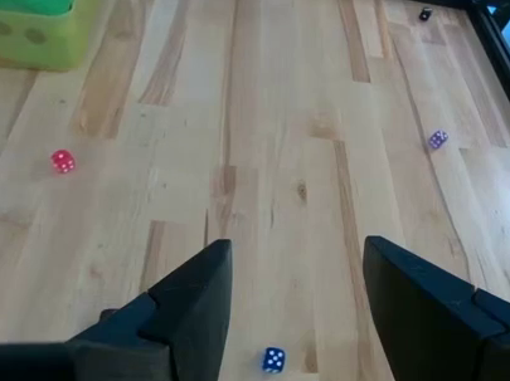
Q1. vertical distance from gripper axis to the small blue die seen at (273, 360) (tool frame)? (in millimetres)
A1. 147 millimetres down.

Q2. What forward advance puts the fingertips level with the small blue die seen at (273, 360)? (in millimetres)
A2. Approx. 122 millimetres.

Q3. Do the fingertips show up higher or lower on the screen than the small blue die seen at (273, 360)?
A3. Higher.

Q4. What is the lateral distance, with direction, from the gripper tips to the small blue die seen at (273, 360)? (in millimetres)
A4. 6 millimetres left.

